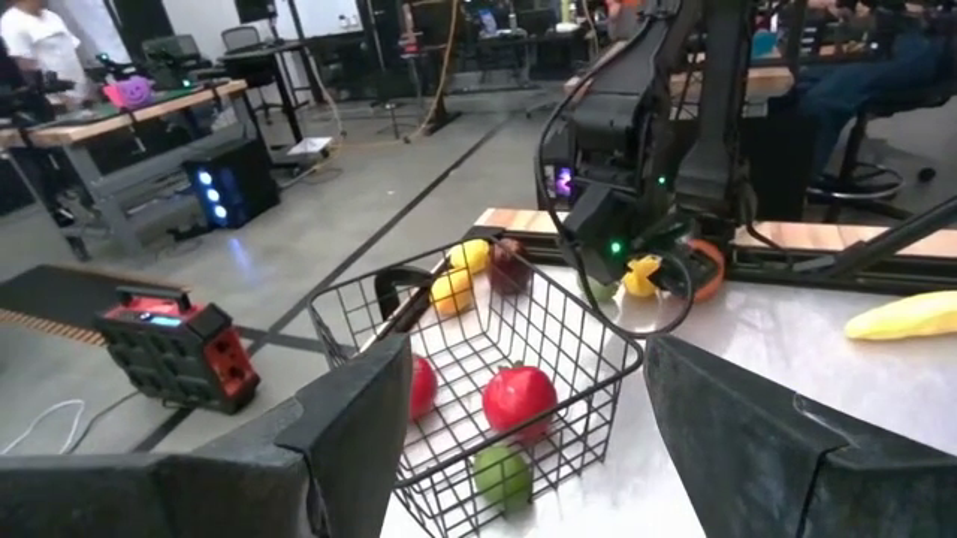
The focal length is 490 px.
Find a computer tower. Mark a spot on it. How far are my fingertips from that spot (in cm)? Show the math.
Where the fingertips would meet: pixel (528, 358), depth ≈ 11.0 cm
Computer tower: pixel (231, 180), depth ≈ 324.7 cm
Ahead = object depth - fingertip depth = 324.7 - 11.0 = 313.7 cm
Right of the fingertips ≈ -171.3 cm
Down from the fingertips ≈ -65.0 cm
Total distance = √(ahead² + right² + down²) = √(313.7² + (-171.3)² + (-65.0)²) = 363.3 cm
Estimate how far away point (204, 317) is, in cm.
164.1
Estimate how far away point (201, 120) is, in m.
3.544
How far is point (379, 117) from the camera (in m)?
5.590
